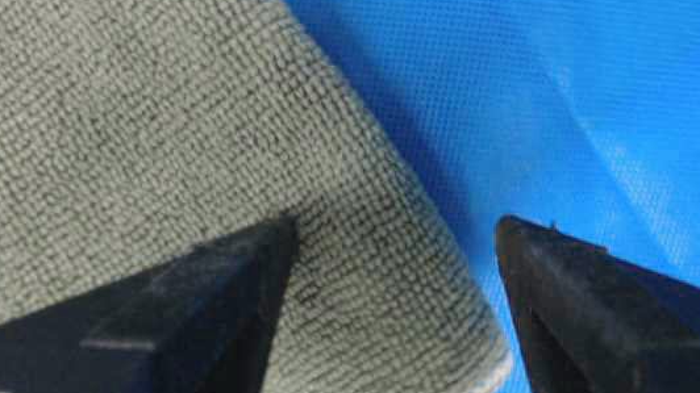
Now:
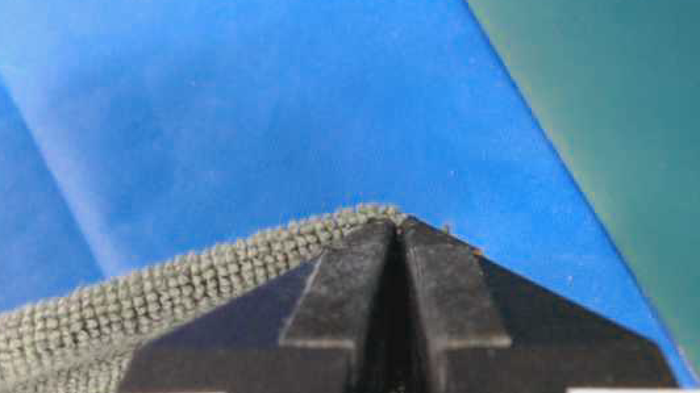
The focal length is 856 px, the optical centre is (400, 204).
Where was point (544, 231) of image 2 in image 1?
out of view
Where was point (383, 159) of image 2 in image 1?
out of view
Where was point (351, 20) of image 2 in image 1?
out of view
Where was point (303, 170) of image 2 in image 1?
out of view
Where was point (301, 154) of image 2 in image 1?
out of view
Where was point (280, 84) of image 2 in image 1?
out of view
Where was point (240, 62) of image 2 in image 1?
out of view
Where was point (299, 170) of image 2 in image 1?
out of view
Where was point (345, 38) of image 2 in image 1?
out of view
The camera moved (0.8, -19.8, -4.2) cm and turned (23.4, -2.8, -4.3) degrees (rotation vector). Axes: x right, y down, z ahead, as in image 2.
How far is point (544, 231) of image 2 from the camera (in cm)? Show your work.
Match in image 1: out of view, so can't triangulate
Estimated depth ~ 29.5 cm
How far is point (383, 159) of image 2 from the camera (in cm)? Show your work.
Match in image 1: out of view, so can't triangulate
Estimated depth ~ 29.3 cm
